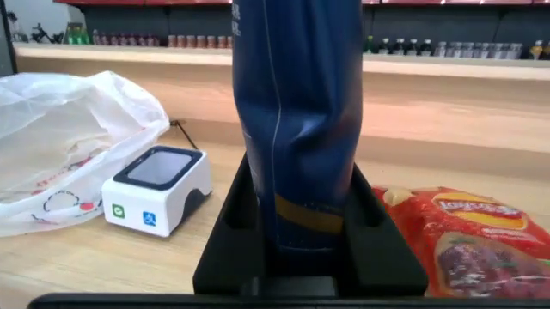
**Question:** Estimate how far from the lens the bag at (65, 147) is. No need to be exact.
**Answer:** 551 mm

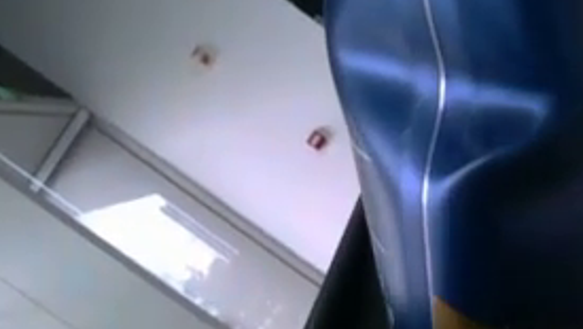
**Question:** Estimate how far from the lens the spot at (130, 119) is. No need to be exact.
**Answer:** 3779 mm

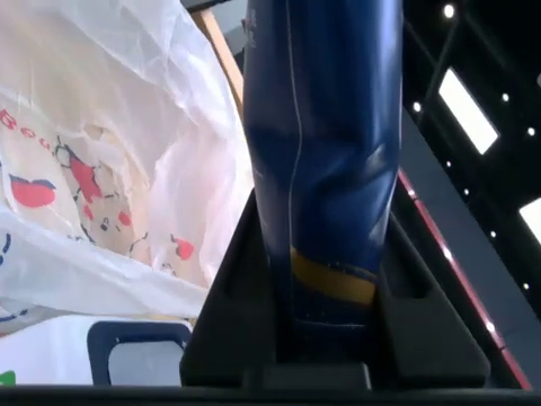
**Question:** Estimate how far from the lens the spot at (113, 291) is. No need to be exact.
**Answer:** 185 mm

